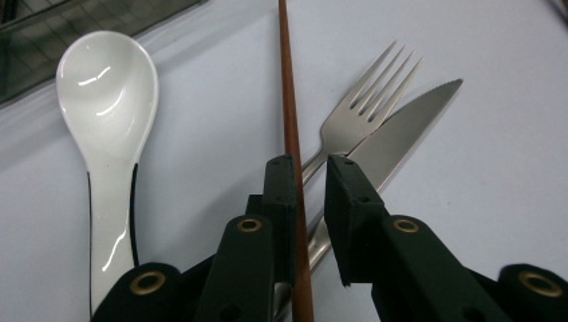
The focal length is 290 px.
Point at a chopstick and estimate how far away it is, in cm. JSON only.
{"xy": [302, 305], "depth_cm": 8.2}
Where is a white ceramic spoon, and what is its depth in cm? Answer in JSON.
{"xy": [107, 77], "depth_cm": 13.2}
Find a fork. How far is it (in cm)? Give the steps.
Pixel: (354, 120)
Endpoints: (340, 102), (374, 130)
Apparent span = √((374 - 340)² + (130 - 102)²) = 44 px
Real span ≈ 2.3 cm
Depth = focal length × real span / apparent span = 290 × 2.3 / 44 = 15.2 cm
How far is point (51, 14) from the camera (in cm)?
12.3
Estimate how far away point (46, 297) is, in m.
0.10
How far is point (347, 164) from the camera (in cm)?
9.6
